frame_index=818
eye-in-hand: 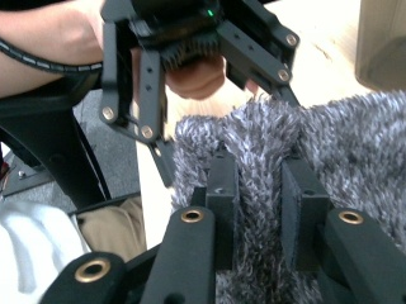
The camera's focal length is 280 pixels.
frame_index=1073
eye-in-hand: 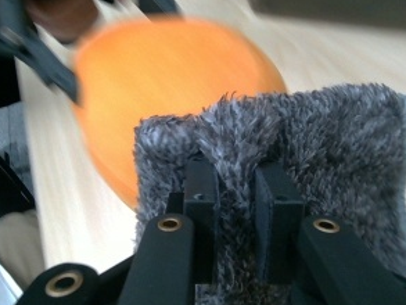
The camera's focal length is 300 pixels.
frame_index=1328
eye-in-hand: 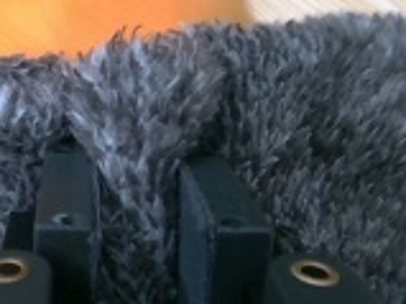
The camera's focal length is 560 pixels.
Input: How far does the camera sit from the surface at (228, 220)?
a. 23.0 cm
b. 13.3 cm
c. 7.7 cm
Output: c.
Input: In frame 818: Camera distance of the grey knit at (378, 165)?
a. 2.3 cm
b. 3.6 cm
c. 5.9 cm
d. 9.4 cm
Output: d.
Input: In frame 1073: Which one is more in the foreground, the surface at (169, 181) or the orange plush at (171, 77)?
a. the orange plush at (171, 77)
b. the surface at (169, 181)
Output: b.
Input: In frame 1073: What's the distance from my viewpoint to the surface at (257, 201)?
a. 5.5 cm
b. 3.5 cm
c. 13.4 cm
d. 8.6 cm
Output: d.
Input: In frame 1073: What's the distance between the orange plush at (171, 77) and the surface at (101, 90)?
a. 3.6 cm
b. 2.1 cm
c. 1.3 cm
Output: a.
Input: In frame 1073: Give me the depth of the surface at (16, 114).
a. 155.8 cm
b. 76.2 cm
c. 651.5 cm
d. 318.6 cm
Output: a.
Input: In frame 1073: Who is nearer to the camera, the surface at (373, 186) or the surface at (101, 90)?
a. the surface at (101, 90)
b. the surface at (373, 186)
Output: b.
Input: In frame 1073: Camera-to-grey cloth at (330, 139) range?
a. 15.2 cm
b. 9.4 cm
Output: b.
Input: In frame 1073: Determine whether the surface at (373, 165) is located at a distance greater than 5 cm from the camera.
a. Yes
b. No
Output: a.
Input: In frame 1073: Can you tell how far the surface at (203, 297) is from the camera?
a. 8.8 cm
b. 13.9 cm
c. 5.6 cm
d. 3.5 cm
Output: a.
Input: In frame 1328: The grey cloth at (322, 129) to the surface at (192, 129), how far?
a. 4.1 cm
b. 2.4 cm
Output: b.
